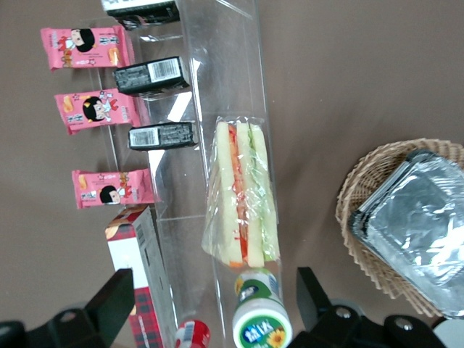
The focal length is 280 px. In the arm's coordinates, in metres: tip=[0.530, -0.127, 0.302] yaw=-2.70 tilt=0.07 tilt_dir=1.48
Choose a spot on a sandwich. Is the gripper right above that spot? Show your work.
Sandwich: pixel (243, 196)
Going straight down, the gripper lands at: (226, 222)
Gap right in the picture ≈ 0.013 m
Gap up in the picture ≈ 0.017 m
Picture right, in the arm's axes = (cos(yaw), sin(yaw)) = (cos(-2.70), sin(-2.70)) = (-0.904, -0.427)
Picture up, in the arm's axes = (-sin(yaw), cos(yaw)) = (0.427, -0.904)
Move = gap right * picture right + gap up * picture up = 0.013 * (-0.904, -0.427) + 0.017 * (0.427, -0.904) = (-0.004, -0.021) m
Goal = tip + move = (0.530, -0.127) + (-0.004, -0.021) = (0.526, -0.148) m
Length of the move = sqrt((-0.004)^2 + (-0.021)^2) = 0.021 m
Lined up (within 0.02 m)? 0.021 >= 0.02, so no
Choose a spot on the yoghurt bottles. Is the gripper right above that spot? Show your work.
Yoghurt bottles: pixel (261, 319)
Going straight down, the gripper lands at: (226, 222)
Gap right in the picture ≈ 0.028 m
Gap up in the picture ≈ -0.097 m
Picture right, in the arm's axes = (cos(yaw), sin(yaw)) = (cos(-2.70), sin(-2.70)) = (-0.904, -0.427)
Picture up, in the arm's axes = (-sin(yaw), cos(yaw)) = (0.427, -0.904)
Move = gap right * picture right + gap up * picture up = 0.028 * (-0.904, -0.427) + (-0.097) * (0.427, -0.904) = (-0.067, 0.076) m
Goal = tip + move = (0.530, -0.127) + (-0.067, 0.076) = (0.463, -0.051) m
Length of the move = sqrt((-0.067)^2 + 0.076^2) = 0.101 m
Lined up (within 0.02 m)? 0.101 >= 0.02, so no
